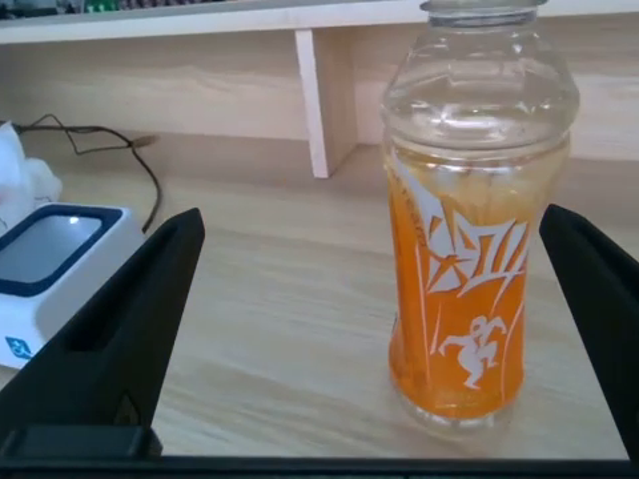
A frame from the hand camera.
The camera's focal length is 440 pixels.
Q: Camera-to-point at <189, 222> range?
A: 11.8 cm.
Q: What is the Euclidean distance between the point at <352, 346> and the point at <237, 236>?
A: 16.8 cm.
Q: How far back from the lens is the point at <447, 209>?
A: 14.4 cm.
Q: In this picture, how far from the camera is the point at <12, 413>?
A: 6.7 cm.
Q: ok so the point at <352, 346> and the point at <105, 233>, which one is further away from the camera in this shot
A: The point at <105, 233>.
